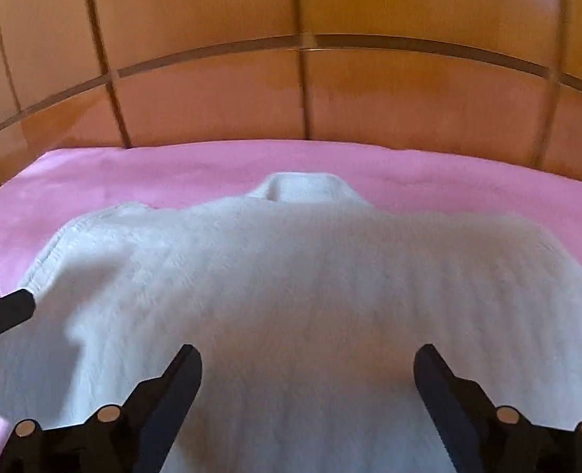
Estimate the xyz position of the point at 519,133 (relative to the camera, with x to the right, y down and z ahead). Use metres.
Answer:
(0.355, -0.173, 0.400)

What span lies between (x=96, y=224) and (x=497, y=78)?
0.537 m

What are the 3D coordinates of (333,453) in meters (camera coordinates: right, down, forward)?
(0.016, 0.086, 0.108)

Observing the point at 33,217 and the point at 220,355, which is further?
the point at 33,217

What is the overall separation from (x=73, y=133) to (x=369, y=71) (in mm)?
653

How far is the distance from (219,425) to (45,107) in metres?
0.832

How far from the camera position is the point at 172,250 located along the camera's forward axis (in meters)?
0.220

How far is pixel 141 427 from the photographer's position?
0.065 meters

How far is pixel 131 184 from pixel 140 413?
16.40 inches

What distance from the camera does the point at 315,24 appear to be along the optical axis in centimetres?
39.7

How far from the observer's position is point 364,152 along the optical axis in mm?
443

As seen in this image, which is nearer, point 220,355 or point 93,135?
point 220,355

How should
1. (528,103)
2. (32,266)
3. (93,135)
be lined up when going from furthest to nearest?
(93,135) > (528,103) > (32,266)

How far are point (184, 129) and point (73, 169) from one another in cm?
24.6

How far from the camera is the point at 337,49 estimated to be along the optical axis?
0.414 m

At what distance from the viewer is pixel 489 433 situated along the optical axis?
0.195 ft

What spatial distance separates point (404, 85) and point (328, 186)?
255 millimetres

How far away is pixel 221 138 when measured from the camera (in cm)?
55.6

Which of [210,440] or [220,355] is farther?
[220,355]

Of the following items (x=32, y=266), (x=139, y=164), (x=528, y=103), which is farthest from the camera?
(x=139, y=164)

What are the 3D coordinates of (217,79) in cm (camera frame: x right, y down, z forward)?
(-12.3, -26.3, 48.8)

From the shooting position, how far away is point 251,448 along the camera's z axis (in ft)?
0.368

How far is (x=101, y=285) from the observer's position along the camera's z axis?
202 millimetres
